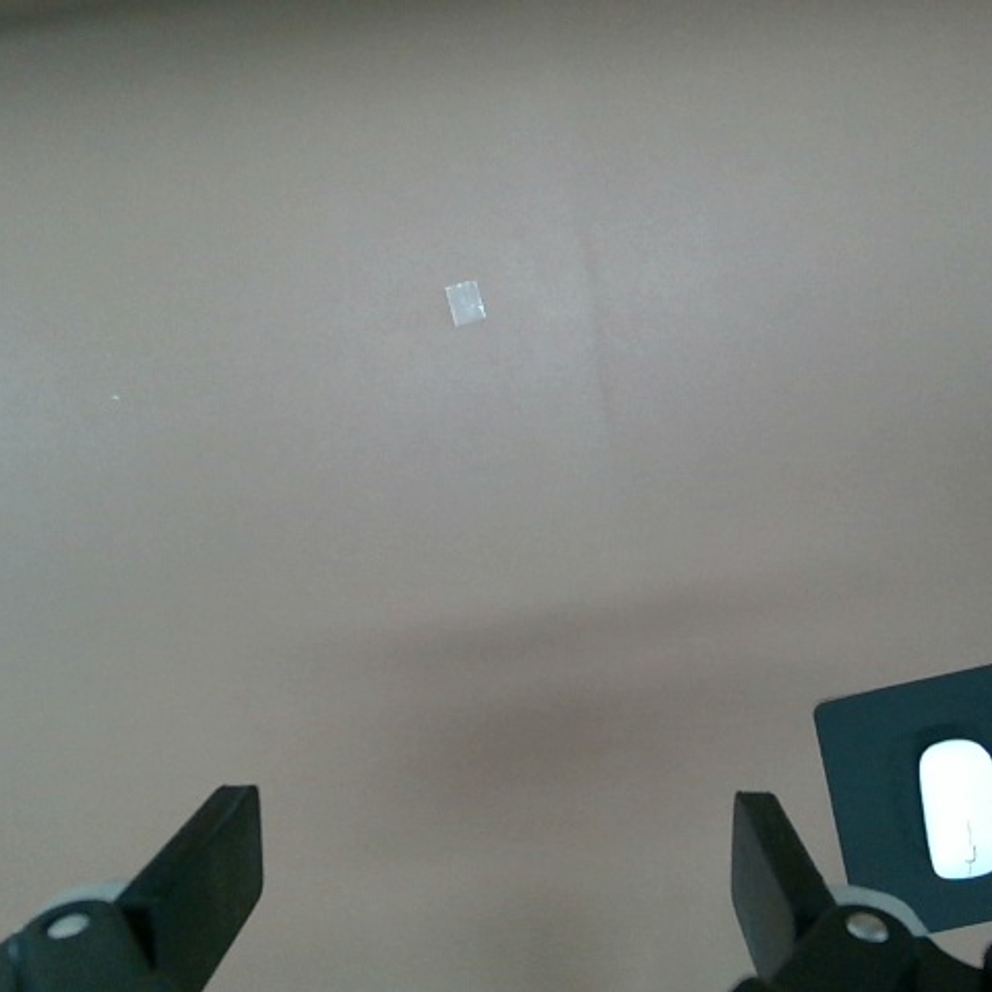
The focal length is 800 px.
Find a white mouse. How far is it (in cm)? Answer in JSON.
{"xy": [962, 809], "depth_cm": 61.6}
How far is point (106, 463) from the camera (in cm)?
61.6
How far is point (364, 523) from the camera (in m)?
0.617
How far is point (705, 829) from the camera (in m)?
0.634
